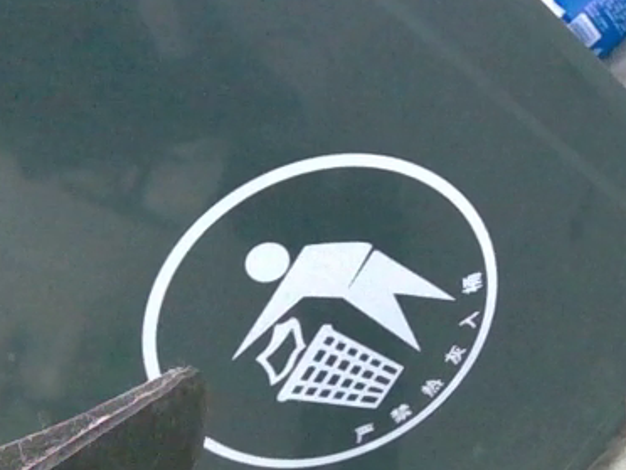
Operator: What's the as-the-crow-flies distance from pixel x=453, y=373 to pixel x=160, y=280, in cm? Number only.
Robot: 12.4
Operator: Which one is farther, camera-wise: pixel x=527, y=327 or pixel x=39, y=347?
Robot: pixel x=527, y=327
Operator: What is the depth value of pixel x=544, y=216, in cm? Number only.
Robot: 27.4
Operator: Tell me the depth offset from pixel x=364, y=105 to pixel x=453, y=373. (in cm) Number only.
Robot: 5.7
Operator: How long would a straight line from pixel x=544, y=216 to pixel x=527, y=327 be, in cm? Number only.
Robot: 5.0
